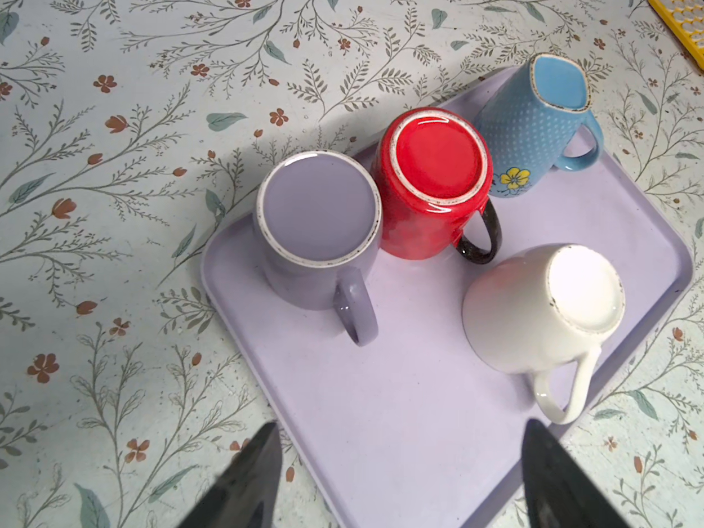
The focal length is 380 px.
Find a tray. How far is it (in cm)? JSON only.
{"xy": [416, 385], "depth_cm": 28.6}
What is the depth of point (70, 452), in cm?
23.3
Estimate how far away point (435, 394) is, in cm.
28.7
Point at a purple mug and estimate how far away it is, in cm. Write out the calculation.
Location: (319, 215)
Edges: (314, 310), (320, 150)
Apparent span = √((320 − 314)² + (310 − 150)²) = 160 px
Real span ≈ 10.5 cm
Distance = focal length × real span / apparent span = 380 × 10.5 / 160 = 24.9 cm
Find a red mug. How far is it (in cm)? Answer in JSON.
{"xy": [436, 174], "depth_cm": 25.6}
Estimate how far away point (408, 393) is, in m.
0.283
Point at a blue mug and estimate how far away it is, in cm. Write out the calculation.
Location: (533, 122)
Edges: (518, 68), (548, 170)
Apparent span = √((548 − 518)² + (170 − 68)²) = 106 px
Real span ≈ 8.3 cm
Distance = focal length × real span / apparent span = 380 × 8.3 / 106 = 29.8 cm
